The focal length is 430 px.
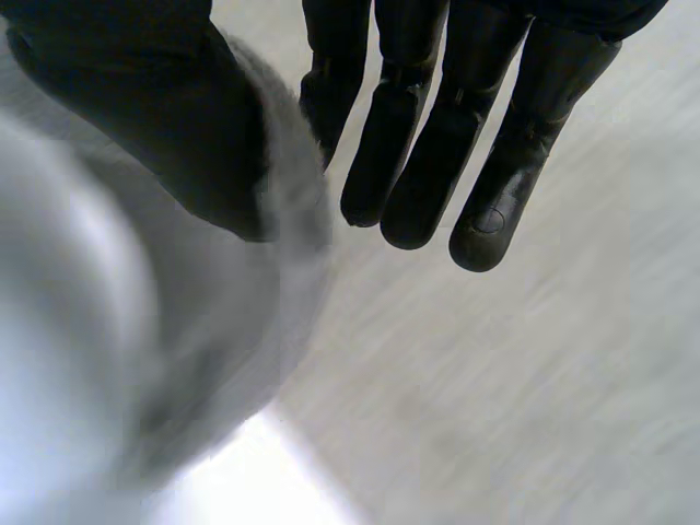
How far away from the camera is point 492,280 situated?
51.7 cm

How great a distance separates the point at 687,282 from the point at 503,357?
213 millimetres

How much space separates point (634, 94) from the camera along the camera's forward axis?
49.5 cm

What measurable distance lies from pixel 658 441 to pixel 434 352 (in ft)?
0.835

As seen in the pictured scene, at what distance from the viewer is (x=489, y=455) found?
0.503m

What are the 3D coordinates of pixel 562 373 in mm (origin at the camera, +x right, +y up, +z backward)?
(248, -132, -491)

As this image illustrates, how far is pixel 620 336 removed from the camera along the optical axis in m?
0.480

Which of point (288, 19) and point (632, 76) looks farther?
point (288, 19)

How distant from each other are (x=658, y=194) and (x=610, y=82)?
0.142 metres

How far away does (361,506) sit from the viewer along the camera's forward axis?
1.746 ft

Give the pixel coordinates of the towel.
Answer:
(243, 312)

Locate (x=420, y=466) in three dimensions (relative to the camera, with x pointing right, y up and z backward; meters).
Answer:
(0.090, -0.252, -0.520)

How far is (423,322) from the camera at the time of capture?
1.746 feet

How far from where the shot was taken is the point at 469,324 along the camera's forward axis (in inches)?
20.45

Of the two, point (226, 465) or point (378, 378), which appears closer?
point (226, 465)

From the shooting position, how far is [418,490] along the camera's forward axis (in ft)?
1.701

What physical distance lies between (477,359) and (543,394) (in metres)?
0.082

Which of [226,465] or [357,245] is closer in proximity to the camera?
[226,465]
